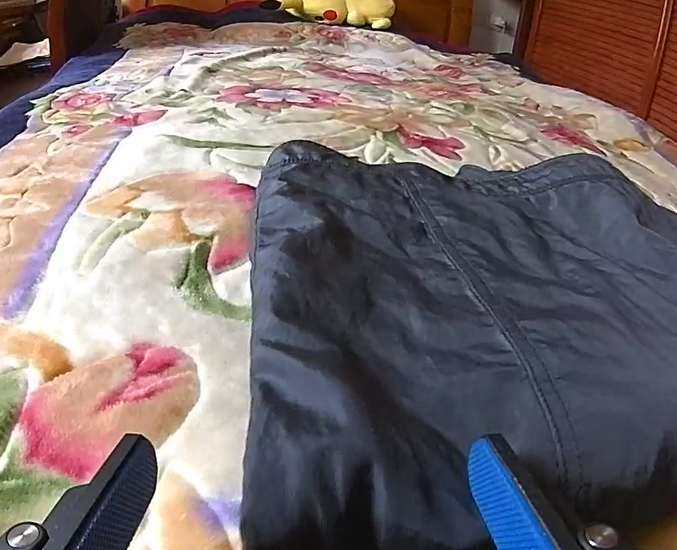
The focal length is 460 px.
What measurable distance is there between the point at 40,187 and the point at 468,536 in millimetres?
417

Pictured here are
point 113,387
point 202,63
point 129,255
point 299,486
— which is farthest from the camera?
point 202,63

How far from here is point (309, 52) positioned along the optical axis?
1.205 metres

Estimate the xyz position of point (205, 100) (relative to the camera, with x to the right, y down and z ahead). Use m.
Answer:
(-0.189, -0.258, 0.622)

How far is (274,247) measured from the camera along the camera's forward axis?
201 millimetres

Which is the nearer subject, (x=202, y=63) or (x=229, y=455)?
(x=229, y=455)

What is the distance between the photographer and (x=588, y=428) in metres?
0.132

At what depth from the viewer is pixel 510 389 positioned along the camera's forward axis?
14.6cm

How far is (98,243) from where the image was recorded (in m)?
0.281

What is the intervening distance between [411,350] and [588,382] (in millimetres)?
69

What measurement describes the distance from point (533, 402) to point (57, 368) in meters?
0.198

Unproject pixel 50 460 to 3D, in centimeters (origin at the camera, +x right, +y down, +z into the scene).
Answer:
(-10.8, 6.7, 13.9)

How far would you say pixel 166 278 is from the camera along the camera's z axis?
0.258 metres

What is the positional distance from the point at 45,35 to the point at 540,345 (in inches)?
71.27

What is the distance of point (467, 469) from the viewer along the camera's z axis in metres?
0.117

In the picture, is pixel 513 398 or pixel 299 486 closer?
pixel 299 486

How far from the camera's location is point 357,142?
514 millimetres

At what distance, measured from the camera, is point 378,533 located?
0.314 feet

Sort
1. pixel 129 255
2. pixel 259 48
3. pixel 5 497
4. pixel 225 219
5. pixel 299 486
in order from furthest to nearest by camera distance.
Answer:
1. pixel 259 48
2. pixel 225 219
3. pixel 129 255
4. pixel 5 497
5. pixel 299 486

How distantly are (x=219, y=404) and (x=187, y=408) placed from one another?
0.042 feet

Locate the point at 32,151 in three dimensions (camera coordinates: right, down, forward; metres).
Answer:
(-0.333, -0.146, 0.419)

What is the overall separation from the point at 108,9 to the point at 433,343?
1757 millimetres

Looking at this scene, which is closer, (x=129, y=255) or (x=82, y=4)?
(x=129, y=255)
